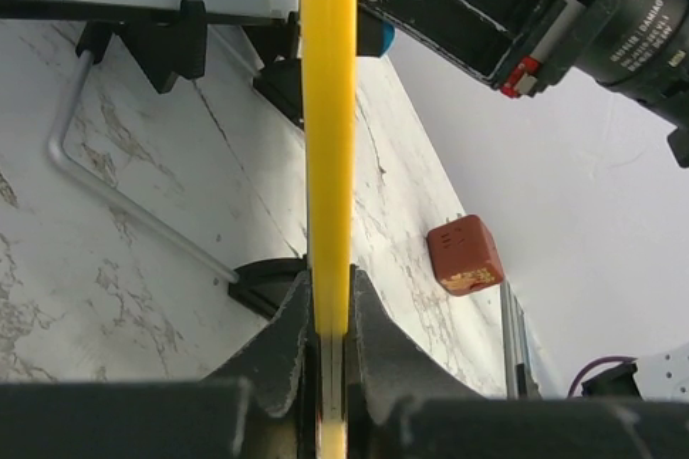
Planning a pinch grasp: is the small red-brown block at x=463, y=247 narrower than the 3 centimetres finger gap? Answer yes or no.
No.
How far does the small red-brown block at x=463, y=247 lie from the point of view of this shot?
I'd say 54.2 centimetres.
